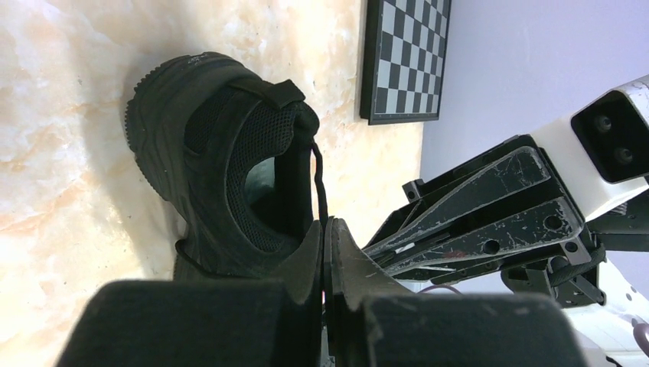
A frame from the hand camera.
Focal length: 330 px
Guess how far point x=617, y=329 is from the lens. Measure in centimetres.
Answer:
about 28.9 cm
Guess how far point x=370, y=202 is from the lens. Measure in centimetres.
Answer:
about 54.3 cm
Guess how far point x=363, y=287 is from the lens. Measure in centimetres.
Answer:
about 7.5 cm
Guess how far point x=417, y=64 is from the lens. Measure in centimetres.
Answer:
about 55.1 cm
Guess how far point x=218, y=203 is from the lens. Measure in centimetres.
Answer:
about 18.9 cm
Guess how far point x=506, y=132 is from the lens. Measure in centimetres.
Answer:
about 66.4 cm
